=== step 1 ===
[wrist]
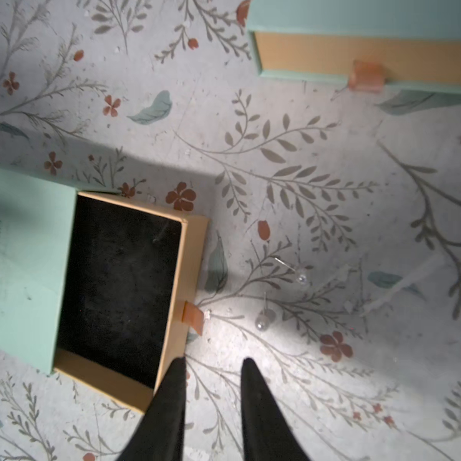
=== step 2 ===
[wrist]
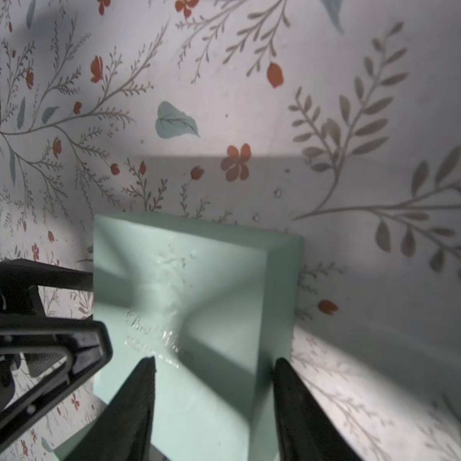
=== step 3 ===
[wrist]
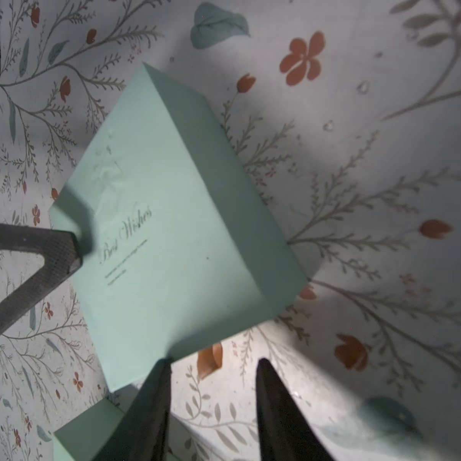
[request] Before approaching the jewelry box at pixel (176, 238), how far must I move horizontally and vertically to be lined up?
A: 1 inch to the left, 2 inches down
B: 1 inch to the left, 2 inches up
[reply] B: 1 inch to the left, 2 inches up
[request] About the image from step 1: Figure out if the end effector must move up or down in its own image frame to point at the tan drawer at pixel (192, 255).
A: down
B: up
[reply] B: up
